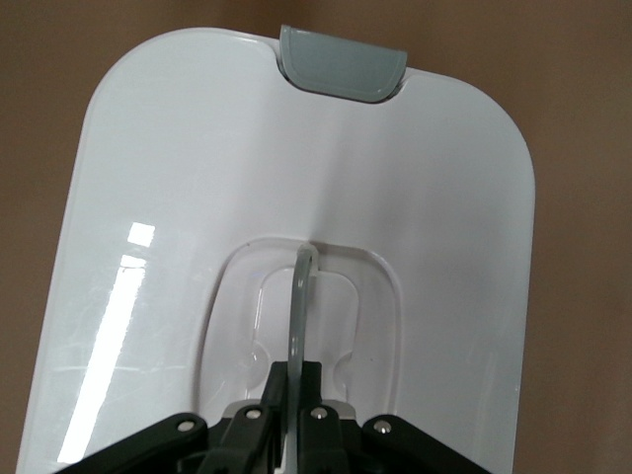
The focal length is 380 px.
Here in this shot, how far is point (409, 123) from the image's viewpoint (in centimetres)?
19.6

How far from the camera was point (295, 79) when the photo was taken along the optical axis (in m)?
0.18

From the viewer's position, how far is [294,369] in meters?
0.15

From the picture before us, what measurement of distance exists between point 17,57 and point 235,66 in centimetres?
24.6

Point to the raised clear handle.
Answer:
(298, 307)

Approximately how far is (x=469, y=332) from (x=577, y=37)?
354mm

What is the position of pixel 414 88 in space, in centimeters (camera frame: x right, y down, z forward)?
(4.9, -7.8, 19.6)

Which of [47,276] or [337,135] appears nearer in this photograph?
[337,135]

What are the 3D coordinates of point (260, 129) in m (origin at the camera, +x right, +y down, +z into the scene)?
(-0.029, -0.055, 0.189)

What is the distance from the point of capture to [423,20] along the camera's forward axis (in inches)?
13.96

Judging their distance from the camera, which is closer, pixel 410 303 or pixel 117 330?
pixel 117 330

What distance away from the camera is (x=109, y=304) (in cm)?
17.2

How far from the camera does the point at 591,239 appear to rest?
14.65 inches

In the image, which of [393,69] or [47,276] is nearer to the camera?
[393,69]

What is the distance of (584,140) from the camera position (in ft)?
1.22

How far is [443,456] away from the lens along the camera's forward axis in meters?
0.10

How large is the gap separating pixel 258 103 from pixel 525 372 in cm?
34.2

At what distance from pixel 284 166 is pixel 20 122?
256 millimetres
